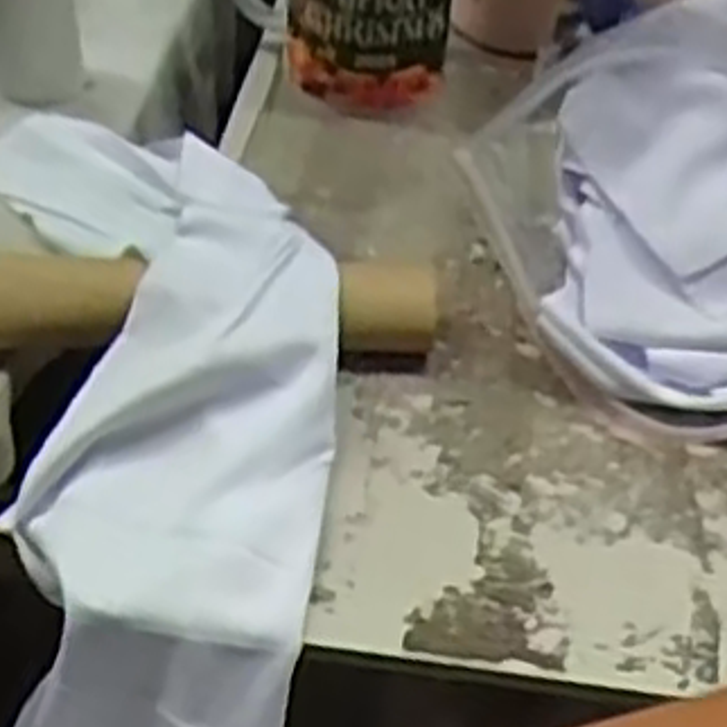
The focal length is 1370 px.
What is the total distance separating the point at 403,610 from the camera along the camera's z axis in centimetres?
46.6

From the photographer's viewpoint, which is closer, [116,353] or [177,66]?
[116,353]

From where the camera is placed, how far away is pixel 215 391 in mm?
511

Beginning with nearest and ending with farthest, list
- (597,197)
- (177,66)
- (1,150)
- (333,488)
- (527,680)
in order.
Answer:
(527,680)
(333,488)
(597,197)
(1,150)
(177,66)

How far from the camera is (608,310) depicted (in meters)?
0.55

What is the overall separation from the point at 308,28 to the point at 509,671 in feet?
1.16

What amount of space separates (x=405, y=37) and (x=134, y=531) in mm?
305

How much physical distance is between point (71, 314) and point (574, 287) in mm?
202

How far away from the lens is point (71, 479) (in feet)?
1.63

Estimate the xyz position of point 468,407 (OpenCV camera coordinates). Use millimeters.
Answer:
(42, 18, 544)

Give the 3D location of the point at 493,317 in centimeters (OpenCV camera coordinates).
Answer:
(5.5, -2.0, 58.3)

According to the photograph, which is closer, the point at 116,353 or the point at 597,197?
the point at 116,353

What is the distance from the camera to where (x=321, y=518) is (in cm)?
48.3

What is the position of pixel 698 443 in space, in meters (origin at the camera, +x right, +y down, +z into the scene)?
(0.130, 0.031, 0.526)

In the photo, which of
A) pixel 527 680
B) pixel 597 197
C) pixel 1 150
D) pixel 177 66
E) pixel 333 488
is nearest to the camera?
pixel 527 680

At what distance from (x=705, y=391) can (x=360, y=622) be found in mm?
172

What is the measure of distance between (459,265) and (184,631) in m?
0.23

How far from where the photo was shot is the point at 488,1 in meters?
0.72

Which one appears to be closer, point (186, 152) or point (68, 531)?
point (68, 531)

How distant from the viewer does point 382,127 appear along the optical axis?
68.7 cm

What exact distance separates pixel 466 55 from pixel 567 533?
13.46 inches

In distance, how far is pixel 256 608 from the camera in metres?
0.46

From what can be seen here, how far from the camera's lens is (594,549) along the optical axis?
19.27 inches
